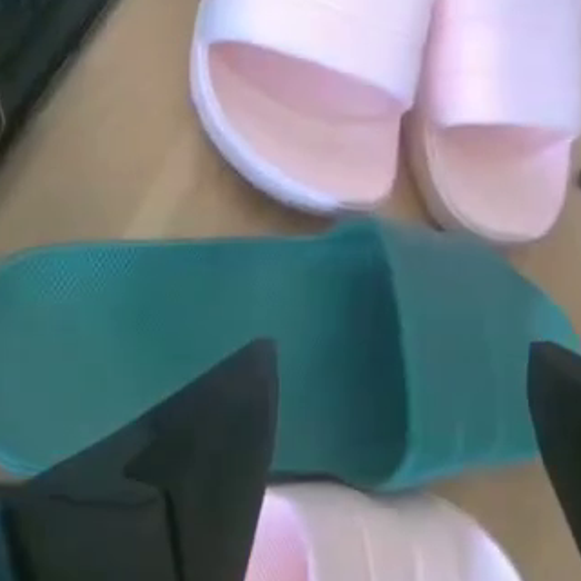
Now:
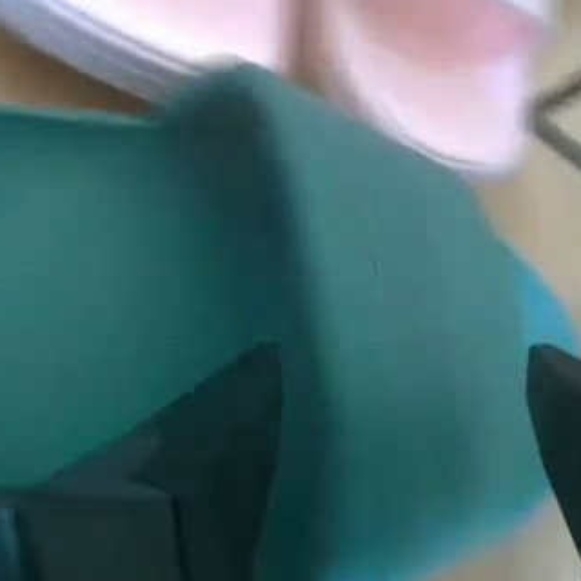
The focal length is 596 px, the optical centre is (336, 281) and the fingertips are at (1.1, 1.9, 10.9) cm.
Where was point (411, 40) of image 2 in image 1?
[482, 149]
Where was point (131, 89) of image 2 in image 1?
[311, 213]
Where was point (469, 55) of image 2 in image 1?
[524, 151]
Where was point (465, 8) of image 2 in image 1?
[516, 134]
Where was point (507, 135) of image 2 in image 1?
[550, 208]
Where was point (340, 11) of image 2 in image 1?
[432, 143]
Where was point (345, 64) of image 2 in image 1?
[435, 177]
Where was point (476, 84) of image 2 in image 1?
[528, 172]
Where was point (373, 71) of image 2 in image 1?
[452, 176]
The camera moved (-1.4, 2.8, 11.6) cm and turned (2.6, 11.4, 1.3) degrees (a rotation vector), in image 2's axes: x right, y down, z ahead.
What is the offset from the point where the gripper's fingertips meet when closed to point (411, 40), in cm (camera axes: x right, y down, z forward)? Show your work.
Match in image 1: (482, 149)
Lens distortion: small
With the camera's turn undone = (482, 149) rotated by (-2.6, -11.4, -1.3) degrees = (357, 179)
Shift in y = 179 − 40 = 139 px
Pixels from centre = 179 − 281 = -102 px
Depth = (focal length × move down − pixels from centre × move ahead) ÷ shift = (596 × 2.8 − (-102) × 11.6) ÷ 139 = (1668.8 − (-1183.2)) ÷ 139 = 2852 ÷ 139 = 20.5 cm
Right of the camera = (x − centre x) × depth ÷ focal length = (411 − 336) × 20.5 ÷ 596 = 2.6 cm
Down from the camera = (y − centre y) × depth ÷ focal length = (40 − 281) × 20.5 ÷ 596 = -8.3 cm
Offset = (right, down, depth) − fingertips = (2.6, -8.3, 20.5) − (1.1, 1.9, 10.9) = (1.5, -10.2, 9.6) cm
Between the fingers? no
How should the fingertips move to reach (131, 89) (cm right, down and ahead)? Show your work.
Match in image 1: (311, 213)
Lens distortion: small
With the camera's turn undone = (311, 213) rotated by (-2.6, -11.4, -1.3) degrees = (189, 241)
Shift in y = 241 − 89 = 152 px
Pixels from centre = 241 − 281 = -40 px
Depth = (focal length × move down − pixels from centre × move ahead) ÷ shift = (596 × 2.8 − (-40) × 11.6) ÷ 152 = (1668.8 − (-464)) ÷ 152 = 2132.8 ÷ 152 = 14.0 cm
Right of the camera = (x − centre x) × depth ÷ focal length = (131 − 336) × 14.0 ÷ 596 = -4.8 cm
Down from the camera = (y − centre y) × depth ÷ focal length = (89 − 281) × 14.0 ÷ 596 = -4.5 cm
Offset = (right, down, depth) − fingertips = (-4.8, -4.5, 14.0) − (1.1, 1.9, 10.9) = (-5.9, -6.4, 3.1) cm
Between the fingers? no
